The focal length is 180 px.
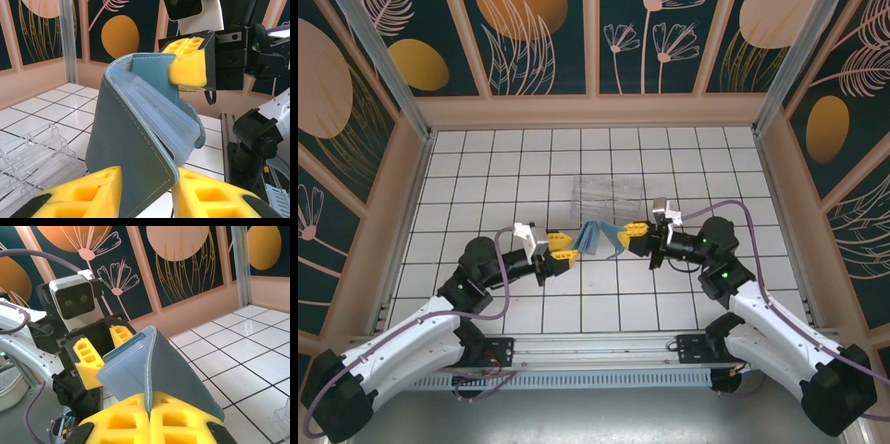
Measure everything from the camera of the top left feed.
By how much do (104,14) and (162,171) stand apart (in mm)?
808

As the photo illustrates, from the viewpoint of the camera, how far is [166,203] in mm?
350

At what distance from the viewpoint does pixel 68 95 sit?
2.408 ft

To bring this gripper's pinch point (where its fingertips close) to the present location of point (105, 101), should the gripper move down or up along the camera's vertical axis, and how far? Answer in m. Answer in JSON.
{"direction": "up", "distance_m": 0.039}

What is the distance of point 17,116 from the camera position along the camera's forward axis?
56.1cm

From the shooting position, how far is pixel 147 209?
337 mm

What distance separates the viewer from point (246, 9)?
0.233 meters

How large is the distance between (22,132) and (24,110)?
13.2 centimetres

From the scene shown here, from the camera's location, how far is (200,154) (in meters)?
0.492

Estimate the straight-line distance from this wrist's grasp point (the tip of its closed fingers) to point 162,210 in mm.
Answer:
290

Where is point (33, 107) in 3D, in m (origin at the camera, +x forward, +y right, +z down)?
(0.625, -0.390, -0.011)

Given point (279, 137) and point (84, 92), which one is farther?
point (84, 92)

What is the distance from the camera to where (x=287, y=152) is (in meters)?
0.533

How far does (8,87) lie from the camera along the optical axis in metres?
0.633

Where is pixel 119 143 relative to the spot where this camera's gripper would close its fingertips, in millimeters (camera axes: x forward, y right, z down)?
(6, -15, -16)

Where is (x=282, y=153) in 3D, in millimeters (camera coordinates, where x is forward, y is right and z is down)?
(530, 413, 129)

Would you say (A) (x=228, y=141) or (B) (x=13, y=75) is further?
(B) (x=13, y=75)

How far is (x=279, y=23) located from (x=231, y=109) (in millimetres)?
322

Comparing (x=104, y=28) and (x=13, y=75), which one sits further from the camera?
(x=104, y=28)

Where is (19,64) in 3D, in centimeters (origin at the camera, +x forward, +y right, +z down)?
(65.1, -45.9, -16.6)

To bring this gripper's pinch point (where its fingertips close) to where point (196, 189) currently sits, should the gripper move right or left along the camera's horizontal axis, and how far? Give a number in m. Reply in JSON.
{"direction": "right", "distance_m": 0.019}

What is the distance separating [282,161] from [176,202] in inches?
22.07

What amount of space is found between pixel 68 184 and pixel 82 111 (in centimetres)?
59.1

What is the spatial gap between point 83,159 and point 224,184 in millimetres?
413

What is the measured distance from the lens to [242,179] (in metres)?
0.411

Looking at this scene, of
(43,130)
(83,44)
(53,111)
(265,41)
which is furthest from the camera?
(83,44)

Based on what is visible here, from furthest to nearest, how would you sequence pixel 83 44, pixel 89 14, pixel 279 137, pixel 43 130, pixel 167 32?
pixel 83 44 > pixel 89 14 > pixel 167 32 > pixel 43 130 > pixel 279 137
